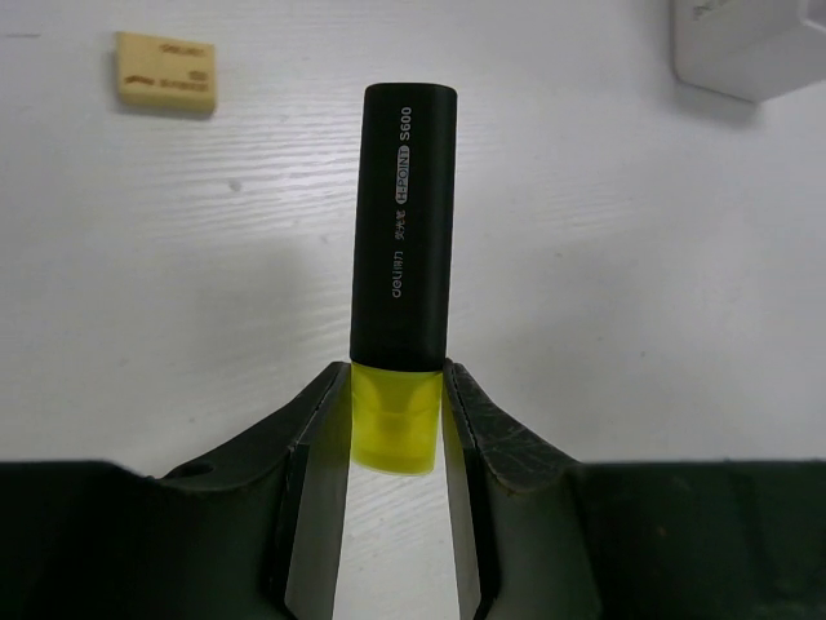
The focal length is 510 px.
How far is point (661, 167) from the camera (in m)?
0.303
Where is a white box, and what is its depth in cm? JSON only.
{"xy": [755, 45], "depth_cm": 26.9}
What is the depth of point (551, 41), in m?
0.269
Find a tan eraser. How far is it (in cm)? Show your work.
Pixel: (165, 71)
Edge pixels: (161, 109), (169, 38)
Apparent size = √((169 - 161)² + (109 - 38)²) = 71 px
Real size ≈ 2.5 cm
Depth = focal length · real size / apparent size = 510 · 2.5 / 71 = 18.0 cm
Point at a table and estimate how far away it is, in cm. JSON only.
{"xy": [620, 323], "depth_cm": 28.6}
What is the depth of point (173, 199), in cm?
19.1
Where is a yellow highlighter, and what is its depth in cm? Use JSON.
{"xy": [403, 220], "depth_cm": 13.0}
